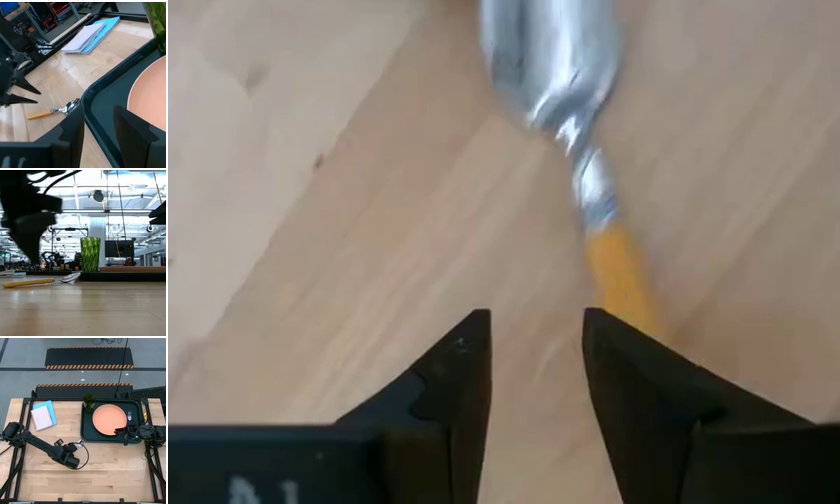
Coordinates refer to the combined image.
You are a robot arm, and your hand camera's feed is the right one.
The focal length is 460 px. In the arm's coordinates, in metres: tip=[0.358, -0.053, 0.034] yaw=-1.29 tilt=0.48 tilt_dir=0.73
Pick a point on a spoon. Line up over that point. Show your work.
Spoon: at (569, 118)
Going straight down, the gripper lands at: (556, 324)
Offset right in the picture ≈ 0.006 m
Offset up in the picture ≈ 0.070 m
Picture right, in the arm's axes = (cos(yaw), sin(yaw)) = (cos(-1.29), sin(-1.29)) = (0.277, -0.961)
Picture up, in the arm's axes = (-sin(yaw), cos(yaw)) = (0.961, 0.277)
Move = offset right · picture right + offset up · picture up = 0.006 · (0.277, -0.961) + 0.070 · (0.961, 0.277) = (0.069, 0.014) m
Goal = tip + move = (0.358, -0.053) + (0.069, 0.014) = (0.427, -0.039) m
Distance to move = √(0.069² + 0.014²) = 0.070 m
Lined up already (within 0.02 m)? 0.070 ≥ 0.02, so no
